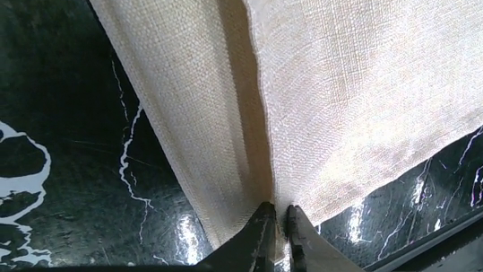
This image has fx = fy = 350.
sideways move to the cloth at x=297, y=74: Right: 0.5 centimetres.
end effector advance needed to reach the cloth: 3.0 centimetres.
